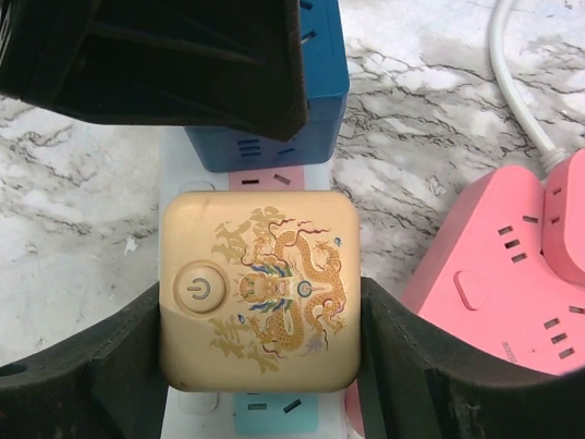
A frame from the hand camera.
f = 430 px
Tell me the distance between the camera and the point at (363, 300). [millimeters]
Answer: 125
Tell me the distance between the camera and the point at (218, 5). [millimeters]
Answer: 96
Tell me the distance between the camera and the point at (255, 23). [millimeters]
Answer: 102
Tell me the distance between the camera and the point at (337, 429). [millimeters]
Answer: 195
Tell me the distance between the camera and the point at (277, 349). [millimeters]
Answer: 112
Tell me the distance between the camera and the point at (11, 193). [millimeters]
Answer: 226
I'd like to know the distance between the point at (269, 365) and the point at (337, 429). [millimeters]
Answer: 106
